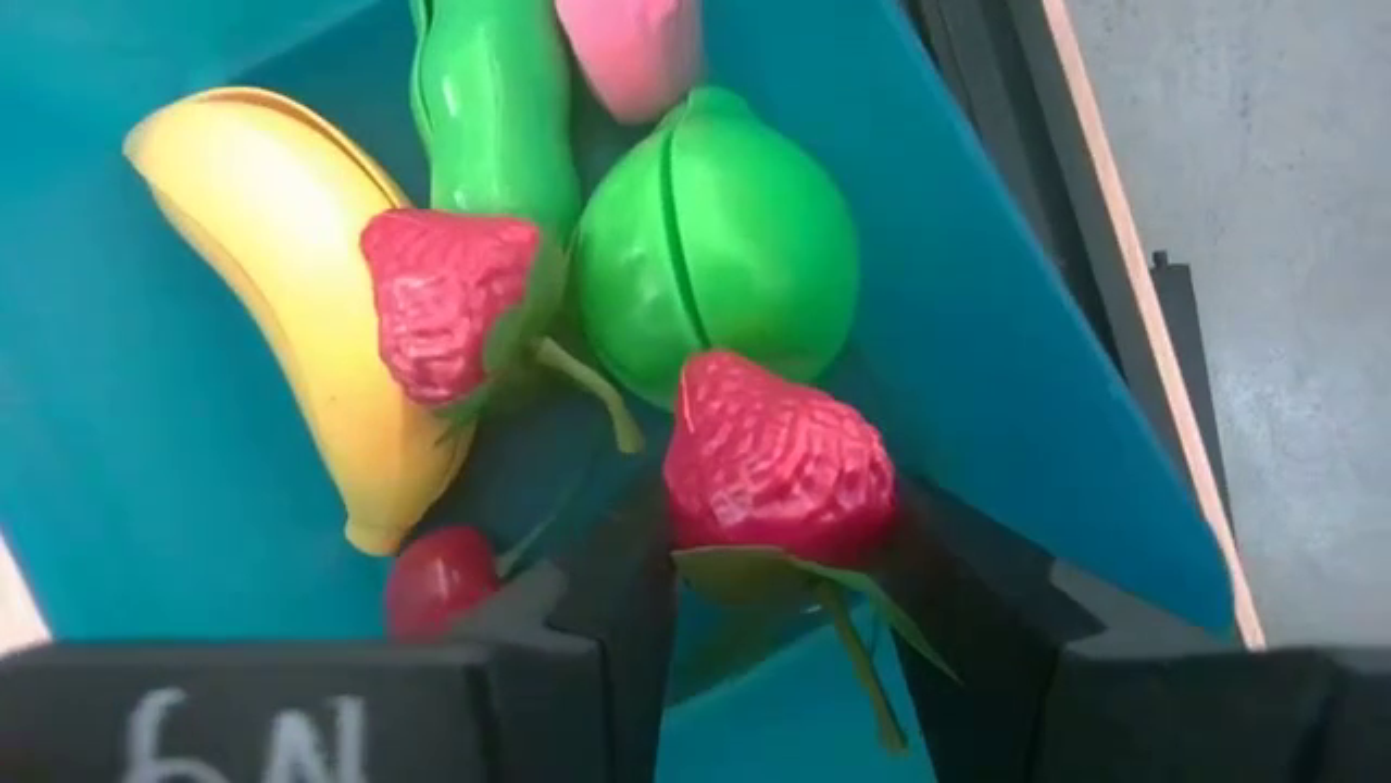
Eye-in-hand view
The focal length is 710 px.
Question: If this shot were printed on clear film and looked at from the back, would the yellow banana appear on the left or right of the cucumber?
Answer: Right

Question: If the photo were flipped horizontally, which side would the yellow banana be on, left or right?
Answer: Right

Question: If the green pepper near (718, 242) and the cucumber were accidentally swapped, on which side of the green pepper near (718, 242) would the cucumber then be, right or left?
Answer: Right

Question: Would the centre of the photo get closer to the strawberry near (446, 294) if the strawberry near (446, 294) were nudged slightly leftward?
Answer: No

